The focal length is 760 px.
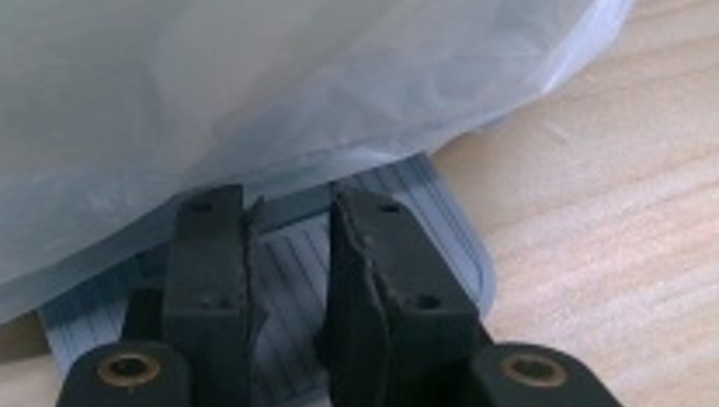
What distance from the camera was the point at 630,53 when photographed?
0.593 feet

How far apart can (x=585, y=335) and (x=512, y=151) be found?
4.1 cm

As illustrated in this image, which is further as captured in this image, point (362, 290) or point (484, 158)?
point (484, 158)

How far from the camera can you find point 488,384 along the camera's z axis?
69 millimetres

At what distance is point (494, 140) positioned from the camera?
16.0 centimetres

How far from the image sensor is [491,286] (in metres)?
0.138

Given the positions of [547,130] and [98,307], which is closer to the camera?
[98,307]

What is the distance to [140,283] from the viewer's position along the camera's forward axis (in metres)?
0.115

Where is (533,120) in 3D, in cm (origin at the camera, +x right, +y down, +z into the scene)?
(3.5, -1.7, 16.5)

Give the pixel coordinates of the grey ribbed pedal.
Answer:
(442, 220)

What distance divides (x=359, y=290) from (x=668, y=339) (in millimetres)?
74

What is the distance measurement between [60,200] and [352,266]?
1.59 inches

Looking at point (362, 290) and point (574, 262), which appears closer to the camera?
point (362, 290)

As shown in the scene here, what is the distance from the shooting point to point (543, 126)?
16.4 centimetres

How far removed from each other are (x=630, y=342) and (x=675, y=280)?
0.017 meters

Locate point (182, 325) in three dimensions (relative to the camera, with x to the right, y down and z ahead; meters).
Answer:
(-0.017, 0.012, 0.072)

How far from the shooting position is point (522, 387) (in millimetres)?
69

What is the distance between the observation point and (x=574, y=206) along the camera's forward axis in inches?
6.00
